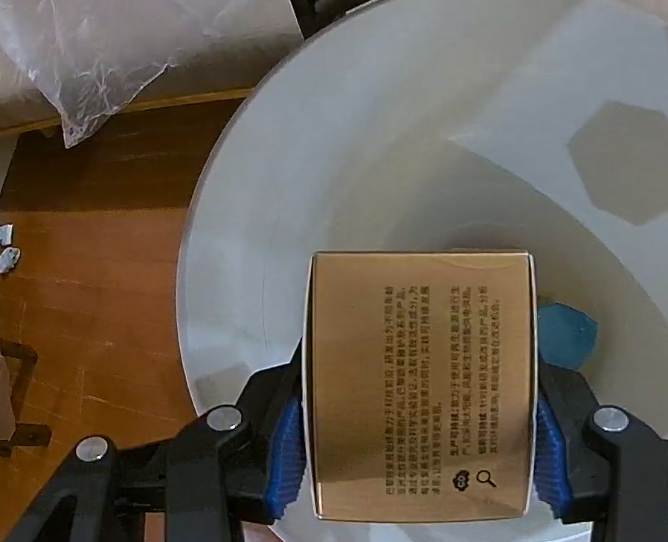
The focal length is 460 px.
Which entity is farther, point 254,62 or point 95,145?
point 95,145

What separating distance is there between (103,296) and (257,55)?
67.2 cm

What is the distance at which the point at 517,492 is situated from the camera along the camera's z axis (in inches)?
2.86

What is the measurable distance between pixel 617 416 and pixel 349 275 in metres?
0.057

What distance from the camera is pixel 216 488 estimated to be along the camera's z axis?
6.1 cm

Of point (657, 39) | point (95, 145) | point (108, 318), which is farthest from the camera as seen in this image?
point (95, 145)

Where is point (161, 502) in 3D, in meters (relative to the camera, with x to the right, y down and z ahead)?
(-0.030, 0.039, 0.066)

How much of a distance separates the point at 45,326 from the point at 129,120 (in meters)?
0.570

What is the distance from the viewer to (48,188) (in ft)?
3.611

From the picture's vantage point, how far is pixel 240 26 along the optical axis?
541mm

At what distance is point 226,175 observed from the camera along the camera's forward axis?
0.532 feet

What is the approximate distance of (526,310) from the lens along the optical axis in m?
0.080

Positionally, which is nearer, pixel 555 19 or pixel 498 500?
pixel 498 500

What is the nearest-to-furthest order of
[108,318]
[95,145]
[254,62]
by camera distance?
[254,62]
[108,318]
[95,145]

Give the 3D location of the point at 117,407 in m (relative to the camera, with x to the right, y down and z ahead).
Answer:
(-0.489, 0.307, 0.904)

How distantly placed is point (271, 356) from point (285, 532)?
0.234 ft

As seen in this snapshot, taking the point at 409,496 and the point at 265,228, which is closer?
the point at 409,496

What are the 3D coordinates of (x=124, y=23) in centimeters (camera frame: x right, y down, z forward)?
(-27.6, -29.3, 46.7)

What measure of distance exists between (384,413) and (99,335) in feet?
3.409

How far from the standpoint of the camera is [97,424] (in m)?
0.907

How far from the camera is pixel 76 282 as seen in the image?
39.19 inches

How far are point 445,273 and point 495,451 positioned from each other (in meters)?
0.035

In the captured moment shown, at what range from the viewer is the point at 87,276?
3.253ft
